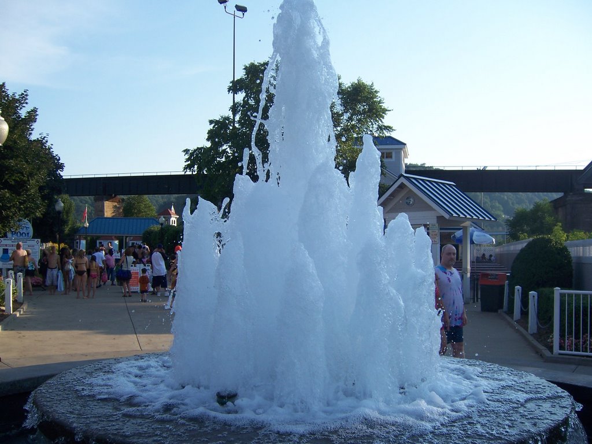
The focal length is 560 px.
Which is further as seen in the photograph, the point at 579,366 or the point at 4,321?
the point at 4,321

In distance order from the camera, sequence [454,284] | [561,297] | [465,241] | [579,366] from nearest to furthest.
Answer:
1. [454,284]
2. [579,366]
3. [561,297]
4. [465,241]

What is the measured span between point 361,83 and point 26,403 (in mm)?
29655

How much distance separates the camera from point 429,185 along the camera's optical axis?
18.9 metres

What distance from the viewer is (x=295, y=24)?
6.51 meters

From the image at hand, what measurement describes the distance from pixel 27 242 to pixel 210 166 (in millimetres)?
10310

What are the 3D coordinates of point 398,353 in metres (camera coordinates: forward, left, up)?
(5.11, -0.93, -1.20)

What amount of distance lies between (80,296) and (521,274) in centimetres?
1451

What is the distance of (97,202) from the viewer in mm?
74188

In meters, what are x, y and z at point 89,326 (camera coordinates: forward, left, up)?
(12.48, 4.61, -2.34)

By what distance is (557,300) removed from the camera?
9586 mm

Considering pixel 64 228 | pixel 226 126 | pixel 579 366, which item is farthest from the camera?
pixel 64 228

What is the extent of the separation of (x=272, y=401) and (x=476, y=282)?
60.7ft

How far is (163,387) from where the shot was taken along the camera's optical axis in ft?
17.1

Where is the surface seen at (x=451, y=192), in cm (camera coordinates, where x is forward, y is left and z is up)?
(1989, -552, 104)

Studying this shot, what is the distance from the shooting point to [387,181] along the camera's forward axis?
178 ft

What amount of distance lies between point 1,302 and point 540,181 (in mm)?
43800

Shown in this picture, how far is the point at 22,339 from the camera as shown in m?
10.6

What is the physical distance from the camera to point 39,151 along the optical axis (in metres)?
17.9

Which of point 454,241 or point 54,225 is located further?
point 54,225

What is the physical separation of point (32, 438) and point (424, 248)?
429cm

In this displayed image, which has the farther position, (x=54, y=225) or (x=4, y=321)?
(x=54, y=225)

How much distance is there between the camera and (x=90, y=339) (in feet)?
35.3
